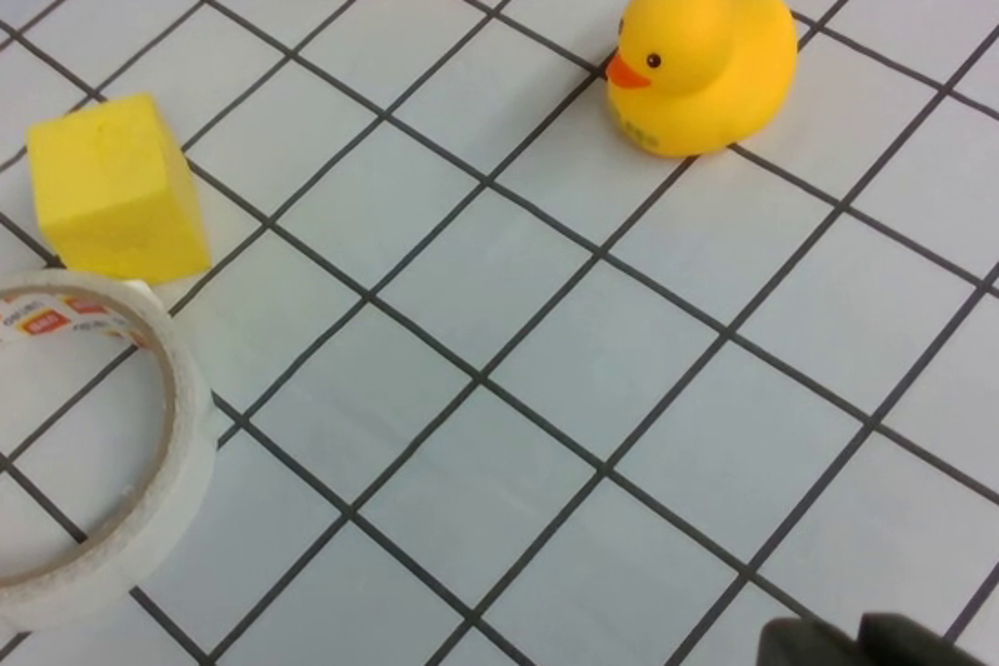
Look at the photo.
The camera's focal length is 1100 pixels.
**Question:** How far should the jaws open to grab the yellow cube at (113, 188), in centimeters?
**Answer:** 4.4 cm.

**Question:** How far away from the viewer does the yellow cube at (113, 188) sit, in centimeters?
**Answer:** 27.3 cm.

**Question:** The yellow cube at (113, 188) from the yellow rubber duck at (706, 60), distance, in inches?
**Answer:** 5.8 in.

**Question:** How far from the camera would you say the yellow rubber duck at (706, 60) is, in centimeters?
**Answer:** 27.0 cm.

